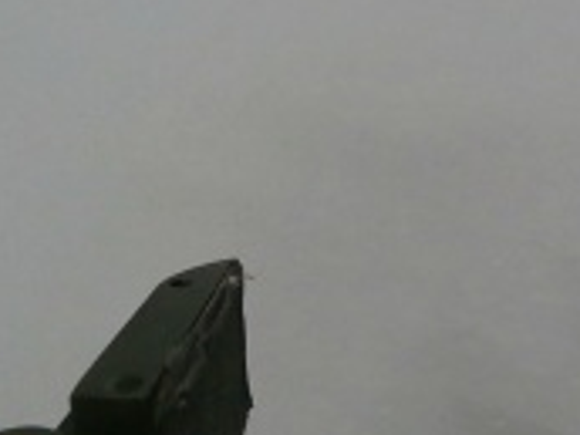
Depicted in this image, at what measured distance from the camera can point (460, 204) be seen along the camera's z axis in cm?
15.6

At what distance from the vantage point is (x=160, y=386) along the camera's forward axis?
70 millimetres

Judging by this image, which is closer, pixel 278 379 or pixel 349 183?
pixel 278 379

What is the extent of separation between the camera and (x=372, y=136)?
170 mm

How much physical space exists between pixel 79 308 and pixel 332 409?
5.6 cm

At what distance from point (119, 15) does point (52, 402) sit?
0.109 m

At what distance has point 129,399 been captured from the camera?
0.222 ft

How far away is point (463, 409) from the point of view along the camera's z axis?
12.9 cm

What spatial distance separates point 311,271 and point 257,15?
81 millimetres

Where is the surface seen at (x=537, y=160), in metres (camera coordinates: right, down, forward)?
(0.056, -0.013, 0.161)

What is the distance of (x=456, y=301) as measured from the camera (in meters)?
0.143

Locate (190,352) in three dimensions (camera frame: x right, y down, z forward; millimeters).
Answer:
(-10, 14, 78)

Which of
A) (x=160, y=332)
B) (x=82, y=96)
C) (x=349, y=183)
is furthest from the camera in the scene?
(x=82, y=96)

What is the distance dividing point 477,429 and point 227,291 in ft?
0.202

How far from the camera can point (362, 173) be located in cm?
16.5

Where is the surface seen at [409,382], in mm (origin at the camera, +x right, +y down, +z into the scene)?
(23, 31, 134)

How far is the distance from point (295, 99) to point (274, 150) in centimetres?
1.6

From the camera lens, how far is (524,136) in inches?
6.51

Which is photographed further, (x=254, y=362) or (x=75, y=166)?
(x=75, y=166)

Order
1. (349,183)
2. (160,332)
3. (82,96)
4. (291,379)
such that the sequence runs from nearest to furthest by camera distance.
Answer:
(160,332) → (291,379) → (349,183) → (82,96)

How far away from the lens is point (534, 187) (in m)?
0.157

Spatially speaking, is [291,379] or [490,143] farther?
[490,143]

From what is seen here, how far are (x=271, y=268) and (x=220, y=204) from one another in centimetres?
2.1
